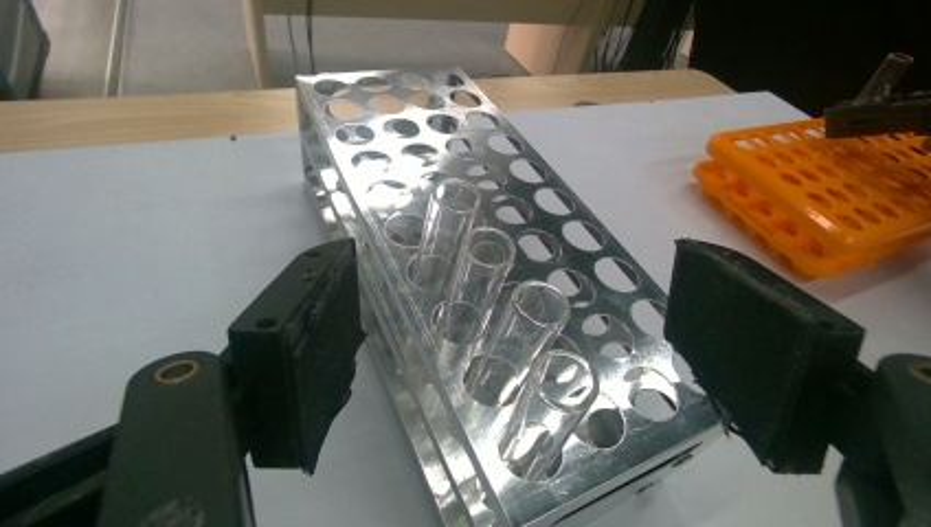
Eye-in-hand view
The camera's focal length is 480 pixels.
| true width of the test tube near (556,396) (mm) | 18 |
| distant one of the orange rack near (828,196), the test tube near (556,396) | orange rack |
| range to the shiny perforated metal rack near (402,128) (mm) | 239 |
